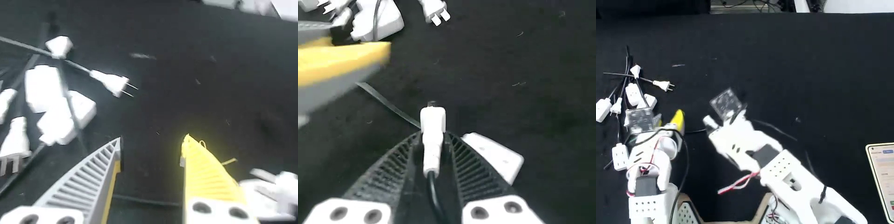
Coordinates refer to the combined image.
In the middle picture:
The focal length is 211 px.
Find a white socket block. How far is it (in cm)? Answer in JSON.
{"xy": [493, 156], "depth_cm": 16.9}
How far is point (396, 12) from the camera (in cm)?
23.2
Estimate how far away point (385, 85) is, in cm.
22.1
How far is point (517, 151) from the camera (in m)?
0.190
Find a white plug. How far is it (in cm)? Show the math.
Pixel: (432, 140)
Opposite edges: (422, 141), (442, 141)
Size in the image = 442 - 422 = 20 px
Real size ≈ 1.2 cm
Depth = focal length * real size / size in the image = 211 * 1.2 / 20 = 12.7 cm
